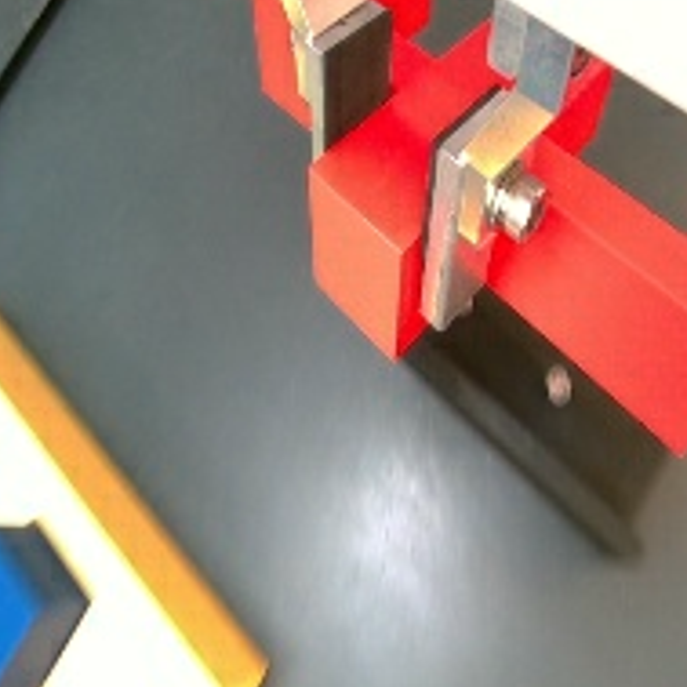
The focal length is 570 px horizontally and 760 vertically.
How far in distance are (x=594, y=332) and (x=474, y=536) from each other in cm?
12.2

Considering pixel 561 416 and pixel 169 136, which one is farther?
pixel 169 136

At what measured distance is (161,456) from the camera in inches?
11.39

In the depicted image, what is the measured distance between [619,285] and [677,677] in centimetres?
15.2

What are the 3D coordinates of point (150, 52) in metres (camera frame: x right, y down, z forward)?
(-0.114, -0.129, 0.339)

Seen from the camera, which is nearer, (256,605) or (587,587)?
(587,587)

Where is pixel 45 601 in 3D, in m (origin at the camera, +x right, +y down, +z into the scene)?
(-0.107, 0.070, 0.205)

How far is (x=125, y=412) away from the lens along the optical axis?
0.30 meters

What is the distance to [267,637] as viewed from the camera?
0.851 feet

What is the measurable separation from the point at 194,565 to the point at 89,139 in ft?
0.65

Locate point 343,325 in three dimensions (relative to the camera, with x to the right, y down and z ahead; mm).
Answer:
(0, -7, 279)

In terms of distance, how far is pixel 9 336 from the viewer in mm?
316

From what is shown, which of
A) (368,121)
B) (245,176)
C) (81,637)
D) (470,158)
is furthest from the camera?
(245,176)

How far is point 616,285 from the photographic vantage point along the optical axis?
0.441ft

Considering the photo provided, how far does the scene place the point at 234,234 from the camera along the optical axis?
0.993ft

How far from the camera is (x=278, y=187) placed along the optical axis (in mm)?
302

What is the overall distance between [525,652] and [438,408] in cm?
8.5

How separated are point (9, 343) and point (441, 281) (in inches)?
10.57

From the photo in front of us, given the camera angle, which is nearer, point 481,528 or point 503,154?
point 503,154

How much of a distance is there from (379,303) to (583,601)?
0.15 metres

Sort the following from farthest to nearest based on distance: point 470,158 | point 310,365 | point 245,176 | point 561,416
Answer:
1. point 245,176
2. point 310,365
3. point 561,416
4. point 470,158

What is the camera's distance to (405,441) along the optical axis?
0.26m

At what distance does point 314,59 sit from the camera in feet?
0.45
